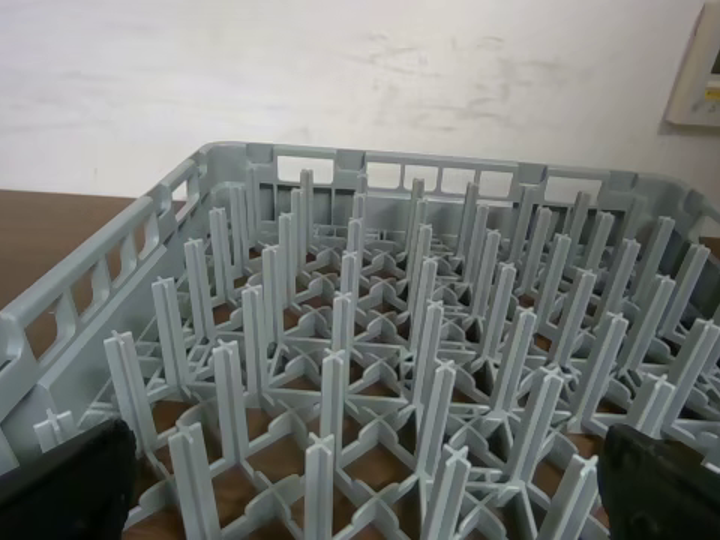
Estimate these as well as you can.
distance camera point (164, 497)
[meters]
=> Approximately 0.250 meters.
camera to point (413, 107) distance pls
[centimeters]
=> That's 56.3 centimeters.
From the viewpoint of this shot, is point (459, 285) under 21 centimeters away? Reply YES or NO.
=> NO
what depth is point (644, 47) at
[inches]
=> Roughly 20.6 inches from the viewpoint.
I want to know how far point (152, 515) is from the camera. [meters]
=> I'd say 0.246 meters.
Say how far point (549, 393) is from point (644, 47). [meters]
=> approx 0.473 meters
